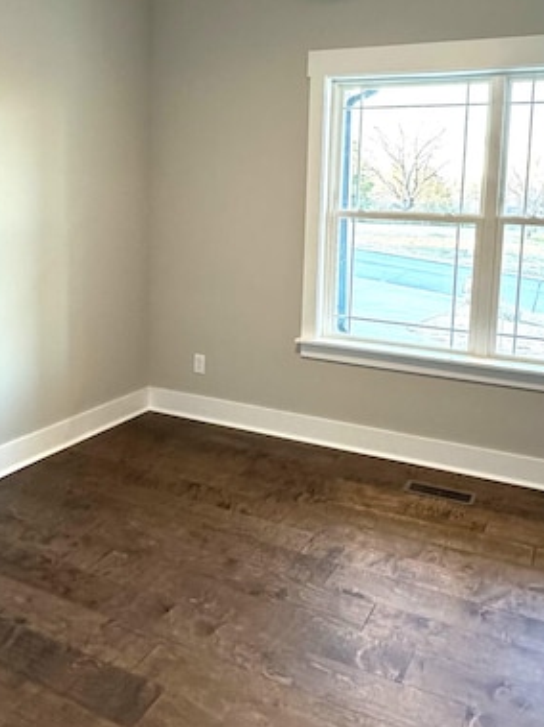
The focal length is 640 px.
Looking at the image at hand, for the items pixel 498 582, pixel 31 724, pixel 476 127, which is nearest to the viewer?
pixel 31 724

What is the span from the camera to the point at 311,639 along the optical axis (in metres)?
2.26

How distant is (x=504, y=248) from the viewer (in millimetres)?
3156

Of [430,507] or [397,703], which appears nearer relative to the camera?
[397,703]

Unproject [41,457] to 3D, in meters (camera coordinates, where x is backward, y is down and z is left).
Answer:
(-3.55, 0.45, 1.20)

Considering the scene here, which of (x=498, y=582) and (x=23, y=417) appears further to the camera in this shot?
(x=23, y=417)

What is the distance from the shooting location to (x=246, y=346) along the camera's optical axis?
12.8ft

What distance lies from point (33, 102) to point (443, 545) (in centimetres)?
281

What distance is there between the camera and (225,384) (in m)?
4.03

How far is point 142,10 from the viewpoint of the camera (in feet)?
11.9

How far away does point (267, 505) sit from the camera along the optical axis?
3103 millimetres

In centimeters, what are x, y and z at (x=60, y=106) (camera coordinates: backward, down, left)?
(-324, -137, 111)

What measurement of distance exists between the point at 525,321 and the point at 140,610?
2.19 meters

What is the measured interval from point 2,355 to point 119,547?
1180mm

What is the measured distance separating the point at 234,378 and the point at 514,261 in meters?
1.77

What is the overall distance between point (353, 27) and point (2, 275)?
2.19 meters

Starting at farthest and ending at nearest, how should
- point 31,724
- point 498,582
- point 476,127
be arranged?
point 476,127 > point 498,582 > point 31,724

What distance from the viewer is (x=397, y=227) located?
3.41 meters

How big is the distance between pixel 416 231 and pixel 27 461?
2.36 metres

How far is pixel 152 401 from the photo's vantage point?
14.1 ft

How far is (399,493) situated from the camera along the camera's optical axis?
3228 mm

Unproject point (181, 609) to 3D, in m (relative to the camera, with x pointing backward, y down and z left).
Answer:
(-2.39, 0.81, 0.30)

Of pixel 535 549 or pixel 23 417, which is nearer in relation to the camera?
pixel 535 549
